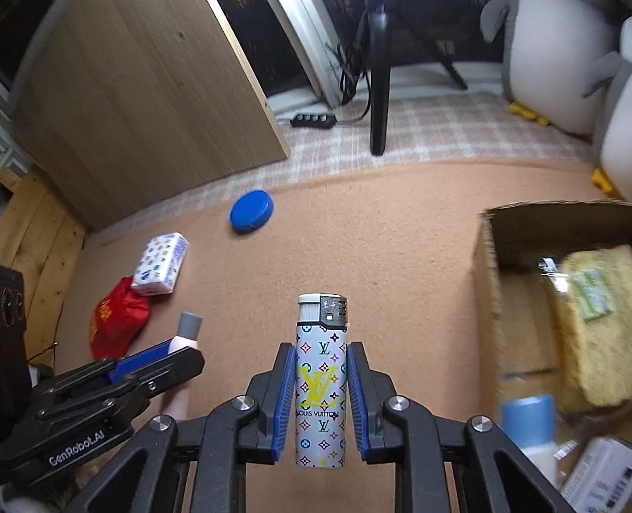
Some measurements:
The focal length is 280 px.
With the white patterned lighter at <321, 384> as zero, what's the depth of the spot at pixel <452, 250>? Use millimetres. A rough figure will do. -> The spot at pixel <452, 250> is farther by 87mm.
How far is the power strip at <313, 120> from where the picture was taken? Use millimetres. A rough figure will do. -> The power strip at <313, 120> sits about 341mm away.
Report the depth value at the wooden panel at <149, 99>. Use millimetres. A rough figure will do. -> About 272mm from the camera.
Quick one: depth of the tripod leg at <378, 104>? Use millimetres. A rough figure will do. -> About 247mm from the camera.
